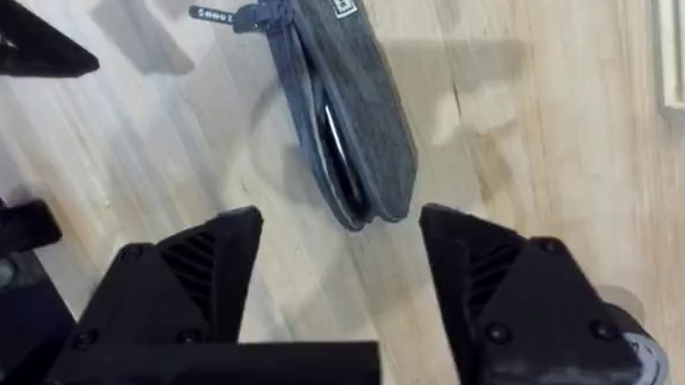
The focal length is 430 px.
Could you estimate how far the bag at (361, 94) is from the camera, in centimeters?
=> 29.5
Could you estimate how far the point at (511, 78) is from the camera, in centimeters?
=> 36.2
Could you estimate how far the point at (616, 129) is from the camera, in centimeters?
=> 37.3
Could you estimate how far the point at (155, 120) is from the camera, in centimeters?
=> 38.5
Could you estimate how far the point at (553, 104) is from the camera, in centimeters?
=> 36.8
Could you estimate how far the point at (363, 59) is from the camera, in centimeters?
=> 31.4
Who is nearer to the camera, the point at (450, 359) or the point at (575, 192)?
=> point at (575, 192)
